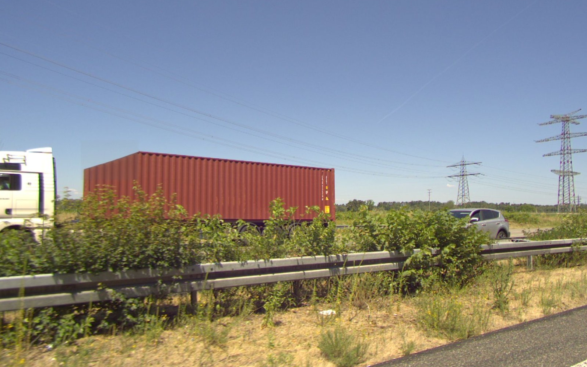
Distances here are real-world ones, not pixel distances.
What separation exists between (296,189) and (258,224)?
47.0 ft

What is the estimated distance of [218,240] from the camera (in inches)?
180

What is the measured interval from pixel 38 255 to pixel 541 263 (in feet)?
29.4

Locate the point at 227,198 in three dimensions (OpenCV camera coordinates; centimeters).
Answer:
(-315, 67, 1708)

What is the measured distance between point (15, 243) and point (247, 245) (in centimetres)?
257

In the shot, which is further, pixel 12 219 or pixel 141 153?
pixel 141 153

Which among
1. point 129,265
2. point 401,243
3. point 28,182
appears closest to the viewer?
point 129,265

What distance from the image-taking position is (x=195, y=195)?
16.3 m

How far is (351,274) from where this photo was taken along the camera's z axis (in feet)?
18.2

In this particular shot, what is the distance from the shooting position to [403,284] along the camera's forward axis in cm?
557

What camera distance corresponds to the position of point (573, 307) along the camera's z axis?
211 inches

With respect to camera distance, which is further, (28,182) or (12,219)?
(28,182)

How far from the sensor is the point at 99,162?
14473 mm

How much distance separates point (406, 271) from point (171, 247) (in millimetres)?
3544

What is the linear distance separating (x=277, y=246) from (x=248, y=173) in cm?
1318

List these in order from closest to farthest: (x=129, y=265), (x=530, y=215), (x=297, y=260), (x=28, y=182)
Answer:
(x=129, y=265) → (x=297, y=260) → (x=28, y=182) → (x=530, y=215)

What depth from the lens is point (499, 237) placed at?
881 cm

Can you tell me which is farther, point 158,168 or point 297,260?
point 158,168

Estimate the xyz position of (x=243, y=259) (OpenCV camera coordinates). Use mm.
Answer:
(-627, 912, 4457)

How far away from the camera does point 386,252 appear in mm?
5731

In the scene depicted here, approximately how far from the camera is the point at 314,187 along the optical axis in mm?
19611

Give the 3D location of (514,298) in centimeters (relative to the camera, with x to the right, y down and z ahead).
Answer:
(346, 173, 564)

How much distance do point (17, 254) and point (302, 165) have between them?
637 inches
